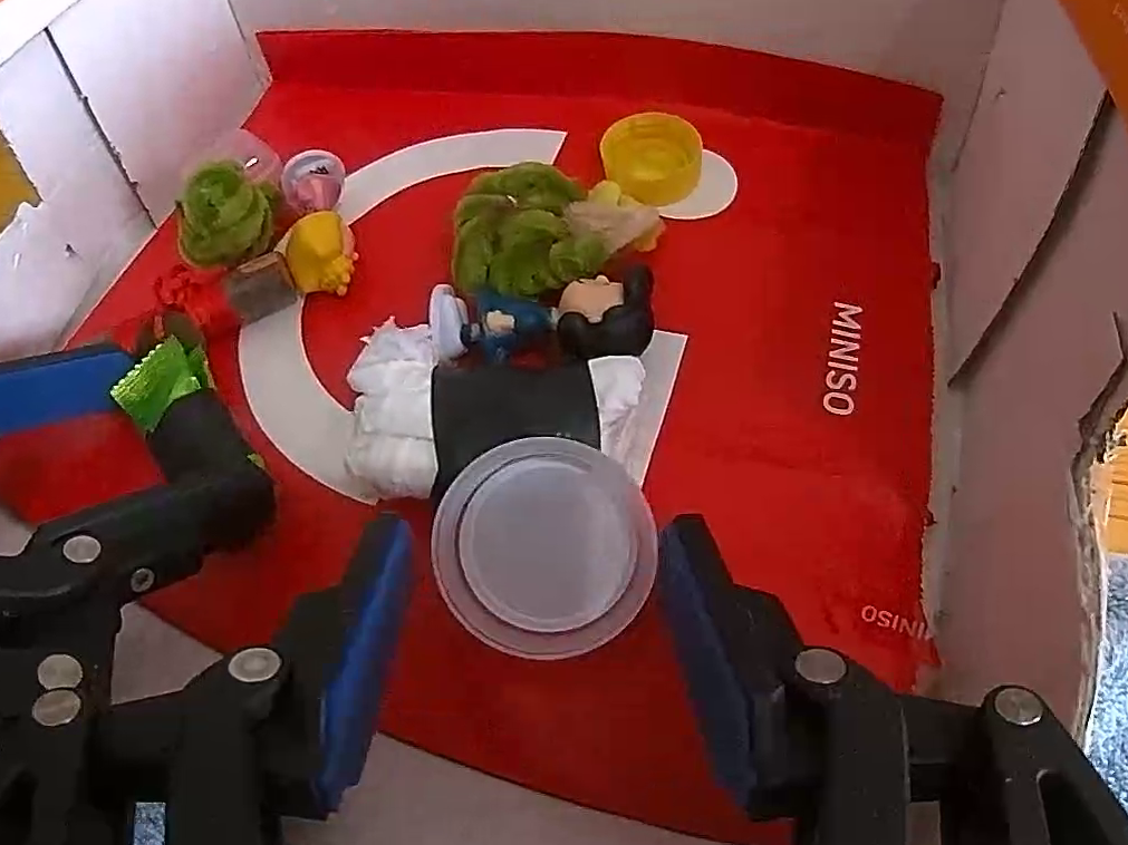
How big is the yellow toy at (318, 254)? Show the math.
Real span ≈ 2.2 cm
Opposite edges: (318, 212), (318, 291)
Span in pixels = 291 - 212 = 79 px
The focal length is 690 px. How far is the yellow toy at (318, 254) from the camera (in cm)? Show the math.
Depth = focal length * real span / span in pixels = 690 * 2.2 / 79 = 19.2 cm
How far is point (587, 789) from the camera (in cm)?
10.6
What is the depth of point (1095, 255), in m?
0.090
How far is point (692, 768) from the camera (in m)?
0.106
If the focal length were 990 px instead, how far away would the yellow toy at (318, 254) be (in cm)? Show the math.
Depth = focal length * real span / span in pixels = 990 * 2.2 / 79 = 27.6 cm
